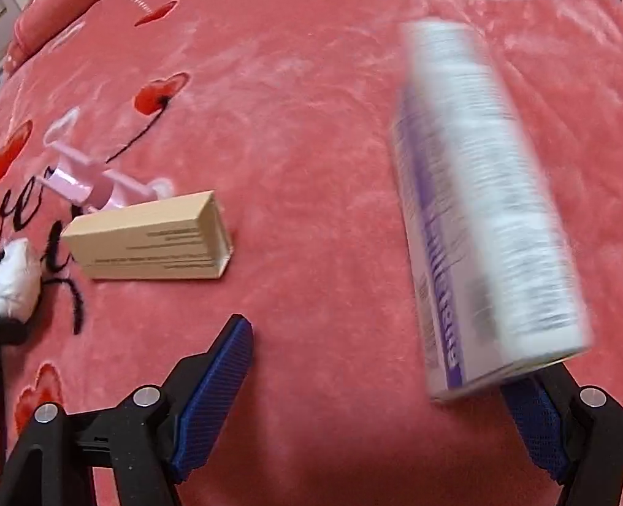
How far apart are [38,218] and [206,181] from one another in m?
0.15

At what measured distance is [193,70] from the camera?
242 mm

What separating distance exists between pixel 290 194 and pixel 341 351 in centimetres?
7.0

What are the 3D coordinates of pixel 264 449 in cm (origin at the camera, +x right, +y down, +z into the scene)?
(-1.7, 6.5, 11.4)

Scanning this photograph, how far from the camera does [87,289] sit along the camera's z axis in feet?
0.56

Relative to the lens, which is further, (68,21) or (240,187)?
(68,21)

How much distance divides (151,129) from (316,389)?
0.616ft

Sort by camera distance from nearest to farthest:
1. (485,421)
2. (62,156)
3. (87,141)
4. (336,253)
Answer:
(485,421)
(336,253)
(62,156)
(87,141)

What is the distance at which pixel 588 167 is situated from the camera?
5.01 inches

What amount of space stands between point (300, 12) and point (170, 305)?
0.23 meters

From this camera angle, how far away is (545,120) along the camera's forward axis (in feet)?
0.47

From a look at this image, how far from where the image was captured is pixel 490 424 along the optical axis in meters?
0.10

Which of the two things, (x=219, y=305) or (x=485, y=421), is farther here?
(x=219, y=305)

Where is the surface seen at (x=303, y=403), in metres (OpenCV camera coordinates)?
(-0.004, 0.049, 0.118)

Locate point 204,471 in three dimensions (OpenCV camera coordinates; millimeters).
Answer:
(-40, 77, 114)

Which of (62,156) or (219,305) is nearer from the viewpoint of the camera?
(219,305)

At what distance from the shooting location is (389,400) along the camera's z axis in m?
0.11

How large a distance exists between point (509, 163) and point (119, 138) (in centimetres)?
23.9

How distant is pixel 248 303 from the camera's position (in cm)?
13.9

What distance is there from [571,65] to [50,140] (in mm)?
398

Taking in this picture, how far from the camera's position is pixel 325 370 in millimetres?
121

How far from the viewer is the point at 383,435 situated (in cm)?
10.7

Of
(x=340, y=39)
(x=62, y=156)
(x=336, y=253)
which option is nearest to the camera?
(x=336, y=253)
